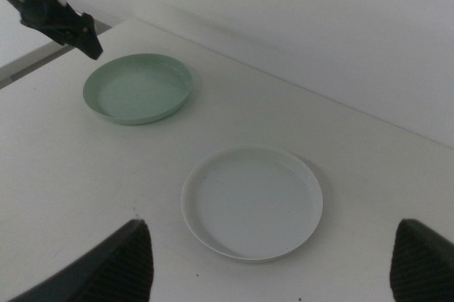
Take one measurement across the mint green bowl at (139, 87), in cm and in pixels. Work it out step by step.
Physical span ≈ 17.9 cm
Edges: (83, 89), (190, 89)
Span in pixels = 190 - 83 = 107 px
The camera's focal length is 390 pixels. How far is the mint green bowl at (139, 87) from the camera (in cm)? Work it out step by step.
Depth = focal length × physical span / span in pixels = 390 × 17.9 / 107 = 65.2 cm
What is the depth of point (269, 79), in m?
0.730
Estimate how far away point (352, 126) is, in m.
0.648
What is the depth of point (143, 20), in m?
0.864
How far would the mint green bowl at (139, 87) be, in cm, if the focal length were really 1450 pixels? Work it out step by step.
Depth = focal length × physical span / span in pixels = 1450 × 17.9 / 107 = 242.6 cm
